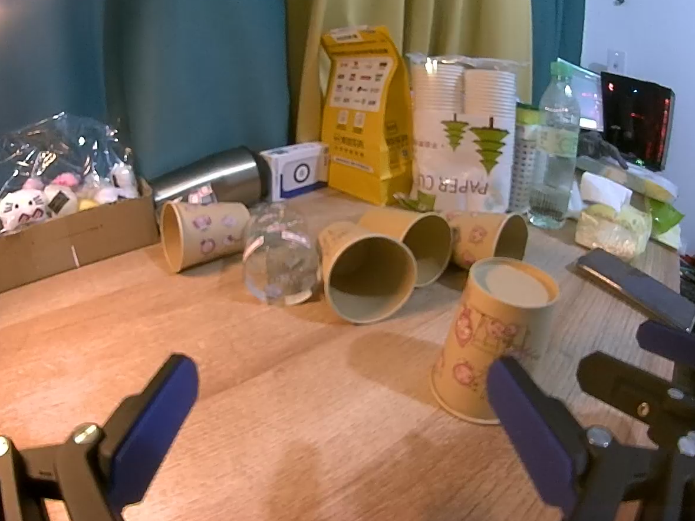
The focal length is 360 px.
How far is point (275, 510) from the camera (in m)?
0.145
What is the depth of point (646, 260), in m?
0.366
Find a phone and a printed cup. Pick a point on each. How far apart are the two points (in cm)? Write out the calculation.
Phone: pixel (608, 265), depth ≈ 33.6 cm
Printed cup: pixel (425, 233), depth ≈ 35.4 cm
Difference in the image plane ≈ 23.1 cm
Depth difference = 35.4 − 33.6 = 1.8 cm
Total distance = √(difference in the image plane² + depth difference²) = √(23.1² + 1.8²) = 23.2 cm
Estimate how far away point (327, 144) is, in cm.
57.4
